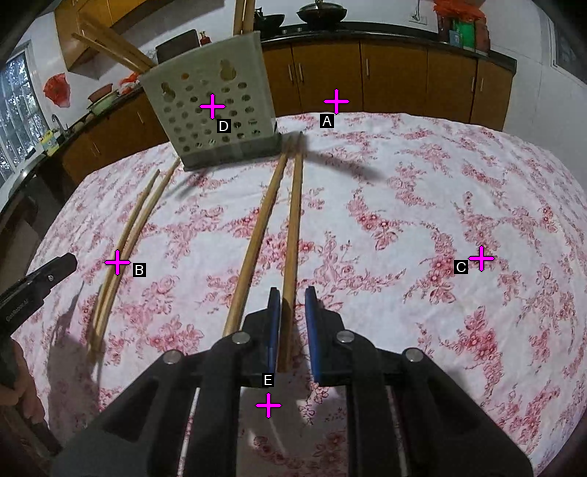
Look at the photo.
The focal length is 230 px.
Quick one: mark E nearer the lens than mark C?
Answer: yes
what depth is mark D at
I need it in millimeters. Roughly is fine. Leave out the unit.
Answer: 198
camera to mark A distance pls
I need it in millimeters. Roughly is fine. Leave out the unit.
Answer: 1167
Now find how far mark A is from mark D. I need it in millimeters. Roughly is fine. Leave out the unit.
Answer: 1242
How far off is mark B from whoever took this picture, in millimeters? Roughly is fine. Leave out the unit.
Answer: 184
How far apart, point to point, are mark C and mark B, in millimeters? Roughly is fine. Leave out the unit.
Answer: 335
